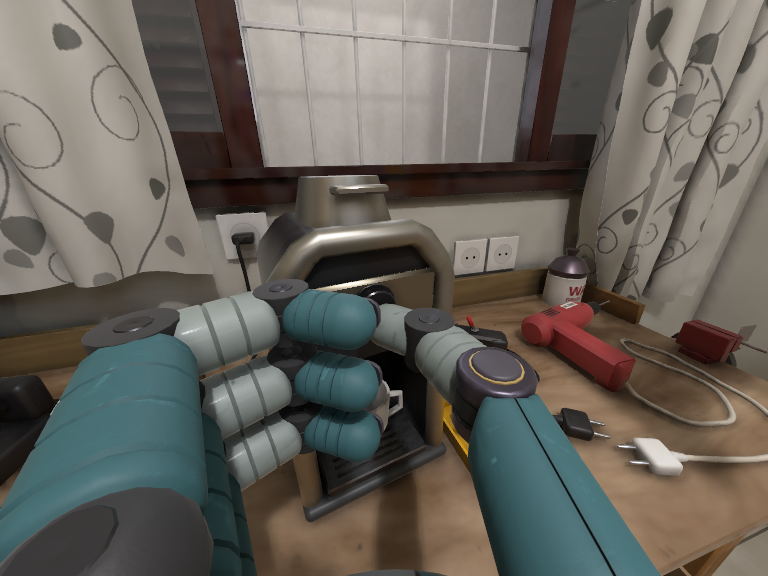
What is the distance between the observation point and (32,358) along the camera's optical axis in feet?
1.573

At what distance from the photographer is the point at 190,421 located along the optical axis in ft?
0.232

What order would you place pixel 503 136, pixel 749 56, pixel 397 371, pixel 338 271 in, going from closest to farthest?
pixel 338 271
pixel 397 371
pixel 749 56
pixel 503 136

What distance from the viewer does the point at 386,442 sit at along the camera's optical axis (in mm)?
318

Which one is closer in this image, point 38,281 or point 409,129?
point 38,281

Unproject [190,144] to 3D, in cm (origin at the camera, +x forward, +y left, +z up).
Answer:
(47.0, 32.8, 24.3)

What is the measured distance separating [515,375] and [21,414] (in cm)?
56.4

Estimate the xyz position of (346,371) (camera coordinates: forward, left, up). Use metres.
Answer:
(0.134, 0.018, -0.040)

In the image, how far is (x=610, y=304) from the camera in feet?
2.051

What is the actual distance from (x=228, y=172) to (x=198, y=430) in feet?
1.596

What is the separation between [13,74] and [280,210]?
31.7cm

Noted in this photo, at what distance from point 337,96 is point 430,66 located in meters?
0.681

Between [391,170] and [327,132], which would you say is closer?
[391,170]

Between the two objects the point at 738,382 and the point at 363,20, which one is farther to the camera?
the point at 363,20

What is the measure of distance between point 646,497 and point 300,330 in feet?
1.289

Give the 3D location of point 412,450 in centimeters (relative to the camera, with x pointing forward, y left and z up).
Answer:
(30.9, -3.2, -18.1)

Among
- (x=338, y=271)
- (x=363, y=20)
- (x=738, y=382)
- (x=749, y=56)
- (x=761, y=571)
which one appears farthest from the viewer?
(x=363, y=20)

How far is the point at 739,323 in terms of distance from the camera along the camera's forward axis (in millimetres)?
914

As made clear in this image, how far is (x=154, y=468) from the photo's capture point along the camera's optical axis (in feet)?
0.177

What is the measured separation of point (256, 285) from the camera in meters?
0.564

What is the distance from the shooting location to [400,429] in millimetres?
334

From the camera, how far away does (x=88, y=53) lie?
13.77 inches

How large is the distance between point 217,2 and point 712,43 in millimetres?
861
